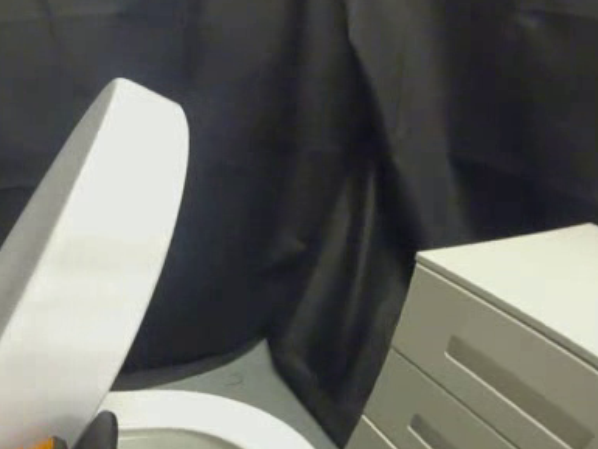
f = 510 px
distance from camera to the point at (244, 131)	44.2 inches
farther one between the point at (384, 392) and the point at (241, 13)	the point at (241, 13)
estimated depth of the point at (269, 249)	48.6 inches
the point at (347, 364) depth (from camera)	47.8 inches
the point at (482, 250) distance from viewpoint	22.2 inches
